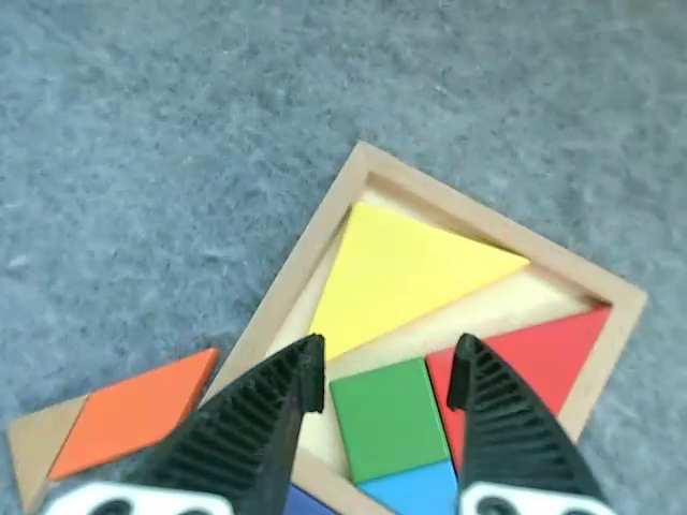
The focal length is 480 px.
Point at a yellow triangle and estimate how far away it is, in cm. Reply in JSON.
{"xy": [402, 268], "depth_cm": 18.2}
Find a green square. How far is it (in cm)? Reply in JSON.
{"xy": [388, 418], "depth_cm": 17.1}
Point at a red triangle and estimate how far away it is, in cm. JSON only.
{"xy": [537, 349], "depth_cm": 17.4}
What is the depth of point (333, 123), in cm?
20.3
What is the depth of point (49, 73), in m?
0.22
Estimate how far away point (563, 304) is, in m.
0.18
